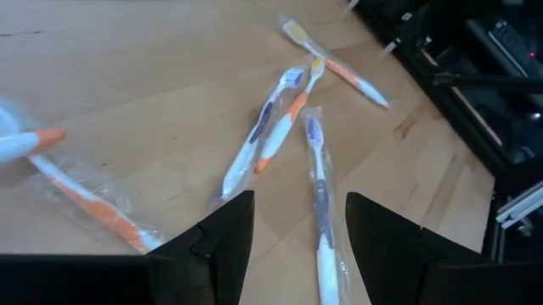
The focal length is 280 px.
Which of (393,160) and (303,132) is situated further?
(393,160)

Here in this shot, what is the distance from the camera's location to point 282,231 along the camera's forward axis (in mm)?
209

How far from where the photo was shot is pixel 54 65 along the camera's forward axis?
17.7cm

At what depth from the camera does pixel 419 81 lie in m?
0.500

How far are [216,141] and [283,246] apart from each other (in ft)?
0.314

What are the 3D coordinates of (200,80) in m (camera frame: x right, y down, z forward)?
(-0.063, -0.065, 0.237)

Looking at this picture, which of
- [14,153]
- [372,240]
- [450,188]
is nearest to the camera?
[372,240]

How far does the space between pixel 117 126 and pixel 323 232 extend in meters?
0.173

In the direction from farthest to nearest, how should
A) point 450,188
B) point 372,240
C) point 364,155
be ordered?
point 450,188
point 364,155
point 372,240

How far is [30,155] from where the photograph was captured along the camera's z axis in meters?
0.137

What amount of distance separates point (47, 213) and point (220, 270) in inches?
5.03

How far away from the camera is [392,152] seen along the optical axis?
0.345 m

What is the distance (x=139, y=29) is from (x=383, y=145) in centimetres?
28.9

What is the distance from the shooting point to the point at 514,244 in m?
0.497

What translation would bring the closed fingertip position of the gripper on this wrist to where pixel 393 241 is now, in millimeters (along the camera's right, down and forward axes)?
(20, 3, -40)

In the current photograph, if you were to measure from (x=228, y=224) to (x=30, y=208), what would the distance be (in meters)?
0.126

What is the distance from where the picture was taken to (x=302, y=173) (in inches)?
9.73

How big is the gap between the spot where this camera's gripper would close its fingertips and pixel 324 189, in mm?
143

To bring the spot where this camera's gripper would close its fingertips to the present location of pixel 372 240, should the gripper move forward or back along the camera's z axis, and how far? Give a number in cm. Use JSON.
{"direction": "back", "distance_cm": 2.8}

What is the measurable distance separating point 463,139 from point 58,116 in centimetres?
57.9

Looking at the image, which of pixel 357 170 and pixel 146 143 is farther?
pixel 357 170

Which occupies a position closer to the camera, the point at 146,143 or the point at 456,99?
the point at 146,143

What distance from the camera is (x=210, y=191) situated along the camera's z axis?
19.3 centimetres

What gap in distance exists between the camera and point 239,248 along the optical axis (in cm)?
8.2

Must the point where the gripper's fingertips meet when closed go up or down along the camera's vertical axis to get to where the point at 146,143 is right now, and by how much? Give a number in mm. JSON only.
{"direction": "up", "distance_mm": 27}

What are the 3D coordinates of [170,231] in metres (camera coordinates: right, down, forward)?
(-0.064, 0.047, 0.168)

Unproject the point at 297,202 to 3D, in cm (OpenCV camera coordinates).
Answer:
(1.9, 3.9, 22.9)
